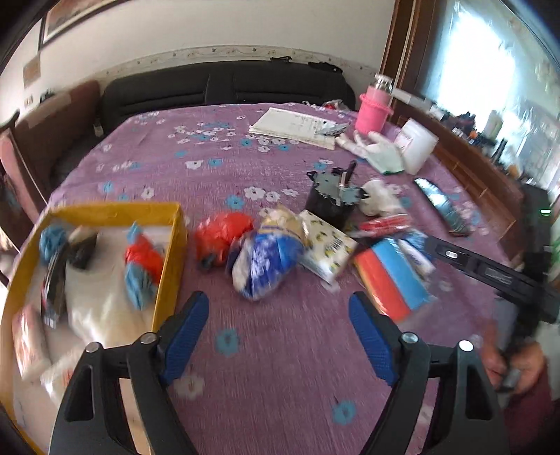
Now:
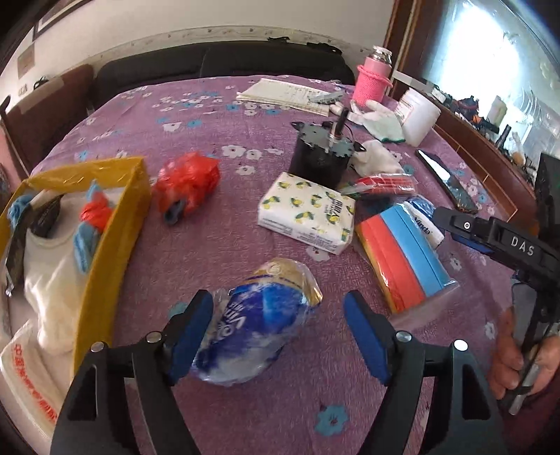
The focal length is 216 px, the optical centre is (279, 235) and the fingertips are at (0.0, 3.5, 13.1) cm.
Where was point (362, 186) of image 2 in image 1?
[364, 232]
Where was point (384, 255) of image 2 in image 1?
[378, 285]
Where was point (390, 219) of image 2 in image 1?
[383, 253]
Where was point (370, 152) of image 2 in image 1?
[372, 192]
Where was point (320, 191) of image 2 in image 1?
[329, 230]
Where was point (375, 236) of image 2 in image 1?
[369, 268]
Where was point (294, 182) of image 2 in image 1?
[309, 219]
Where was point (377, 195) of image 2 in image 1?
[376, 237]
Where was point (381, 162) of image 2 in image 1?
[381, 202]
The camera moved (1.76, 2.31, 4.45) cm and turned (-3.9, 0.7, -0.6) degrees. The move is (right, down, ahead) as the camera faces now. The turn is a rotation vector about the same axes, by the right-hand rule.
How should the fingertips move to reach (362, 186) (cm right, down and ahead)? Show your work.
Match in image 1: (364, 232)
Lens distortion: too large to triangulate
Depth ~ 17.2 cm
Right of the camera ~ 7.2 cm
Down from the camera ~ -4.2 cm
Offset = (right, down, depth) - fingertips = (7.2, -4.2, 17.2) - (0.0, 3.5, 13.1) = (7.2, -7.7, 4.1) cm
Would the fingertips close on that exact spot? no
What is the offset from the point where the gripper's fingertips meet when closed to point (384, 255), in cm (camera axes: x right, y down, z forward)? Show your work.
Match in image 1: (378, 285)
Lens distortion: too large to triangulate
Depth ~ 15.1 cm
Right of the camera ~ 8.0 cm
Down from the camera ~ 1.5 cm
Offset = (right, down, depth) - fingertips = (8.0, 1.5, 15.1) - (0.0, 3.5, 13.1) = (8.0, -2.0, 2.0) cm
Would the fingertips close on that exact spot? no
